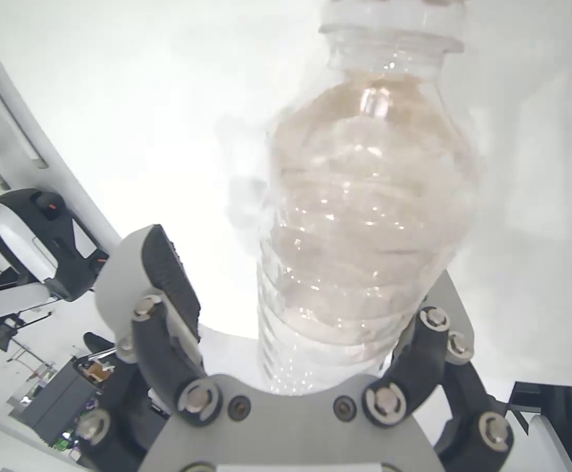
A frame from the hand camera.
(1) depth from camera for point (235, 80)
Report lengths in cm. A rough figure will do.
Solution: 10
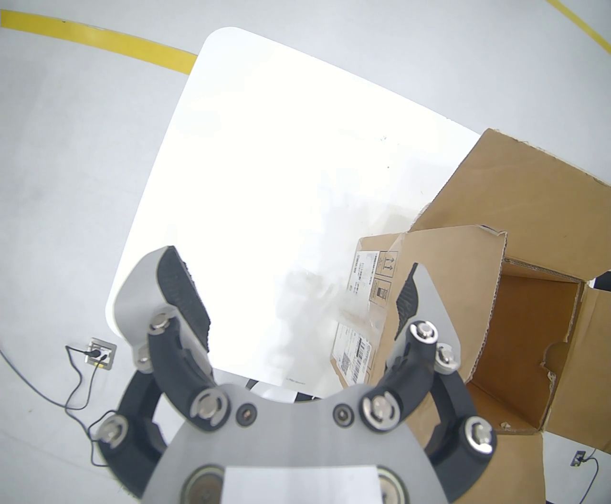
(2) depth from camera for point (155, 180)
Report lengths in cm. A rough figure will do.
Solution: 39
